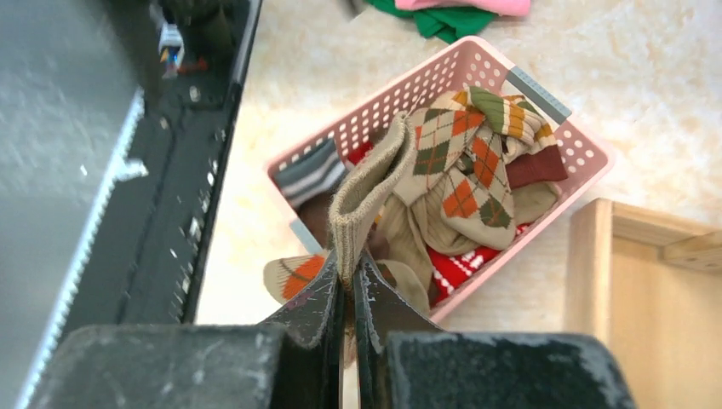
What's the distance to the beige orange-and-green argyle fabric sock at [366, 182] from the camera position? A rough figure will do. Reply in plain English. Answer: About 116 mm from the camera.
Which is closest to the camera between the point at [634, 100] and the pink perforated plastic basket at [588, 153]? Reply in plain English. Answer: The pink perforated plastic basket at [588, 153] is in front.
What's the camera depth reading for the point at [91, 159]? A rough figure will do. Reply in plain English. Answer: Looks like 437 mm.
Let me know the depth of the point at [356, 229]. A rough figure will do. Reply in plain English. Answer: 107 mm.
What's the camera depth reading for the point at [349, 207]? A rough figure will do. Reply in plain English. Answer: About 108 mm.
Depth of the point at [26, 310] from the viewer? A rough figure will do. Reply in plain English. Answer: I'd say 372 mm.
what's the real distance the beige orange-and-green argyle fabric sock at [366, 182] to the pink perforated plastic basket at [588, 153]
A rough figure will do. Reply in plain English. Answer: Approximately 350 mm.
